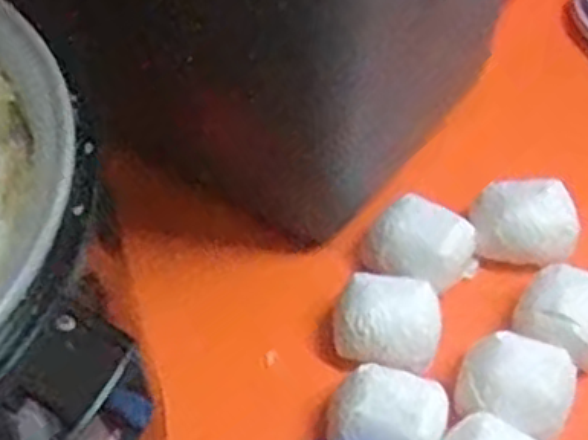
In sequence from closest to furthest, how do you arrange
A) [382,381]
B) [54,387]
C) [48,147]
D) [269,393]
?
[54,387]
[48,147]
[382,381]
[269,393]

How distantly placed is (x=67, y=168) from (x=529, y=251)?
0.48m

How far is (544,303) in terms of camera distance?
739 mm

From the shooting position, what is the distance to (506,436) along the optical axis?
0.64 metres

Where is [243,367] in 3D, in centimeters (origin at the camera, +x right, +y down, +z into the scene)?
(-3.9, 11.5, 72.5)

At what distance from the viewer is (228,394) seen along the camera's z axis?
71.9 cm

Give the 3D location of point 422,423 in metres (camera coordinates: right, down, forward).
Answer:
(0.090, 0.143, 0.650)

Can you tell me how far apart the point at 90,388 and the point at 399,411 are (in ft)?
1.00

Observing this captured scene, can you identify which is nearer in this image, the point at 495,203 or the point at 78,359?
the point at 78,359

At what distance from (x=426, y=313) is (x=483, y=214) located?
0.12 metres

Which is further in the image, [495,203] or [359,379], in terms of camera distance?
[495,203]

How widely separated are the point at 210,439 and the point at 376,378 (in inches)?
5.56

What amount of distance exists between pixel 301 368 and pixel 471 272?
17.2cm

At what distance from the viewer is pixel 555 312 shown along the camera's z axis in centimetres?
72.7

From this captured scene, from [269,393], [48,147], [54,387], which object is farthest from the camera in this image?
[269,393]

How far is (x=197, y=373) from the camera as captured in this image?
715mm

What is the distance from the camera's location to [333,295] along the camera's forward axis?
2.490ft

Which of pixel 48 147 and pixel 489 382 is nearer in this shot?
pixel 48 147

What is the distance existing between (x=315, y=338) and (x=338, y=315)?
3.0cm

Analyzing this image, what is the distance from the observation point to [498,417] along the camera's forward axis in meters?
0.66

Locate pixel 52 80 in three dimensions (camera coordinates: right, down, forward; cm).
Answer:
(-11.6, -6.7, 46.0)

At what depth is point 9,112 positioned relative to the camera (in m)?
0.50

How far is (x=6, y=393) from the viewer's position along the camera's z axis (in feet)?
1.23
